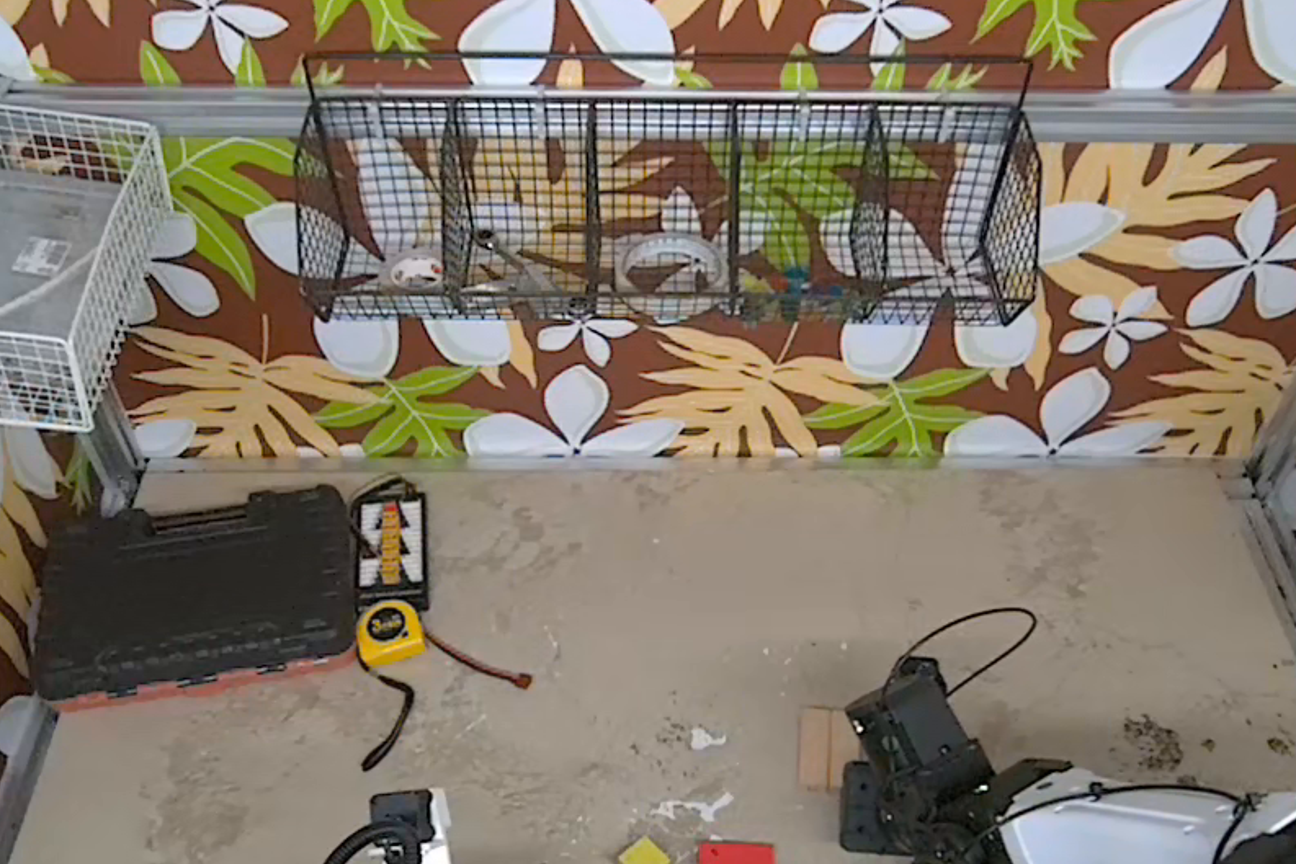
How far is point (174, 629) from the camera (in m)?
1.036
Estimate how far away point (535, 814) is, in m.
0.981
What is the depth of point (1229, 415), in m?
1.224
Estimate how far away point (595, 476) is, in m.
1.235
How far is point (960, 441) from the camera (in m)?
1.248
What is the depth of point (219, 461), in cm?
126.5
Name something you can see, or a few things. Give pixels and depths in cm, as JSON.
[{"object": "red wood block", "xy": [713, 863], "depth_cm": 94.1}, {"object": "black wire basket", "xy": [505, 190], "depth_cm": 100.2}, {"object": "black and red tool case", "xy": [133, 598], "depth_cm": 107.1}, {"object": "red black cable", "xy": [517, 676], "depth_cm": 106.6}, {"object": "yellow tape measure", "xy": [391, 631], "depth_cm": 106.7}]
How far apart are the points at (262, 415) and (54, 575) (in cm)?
25.9
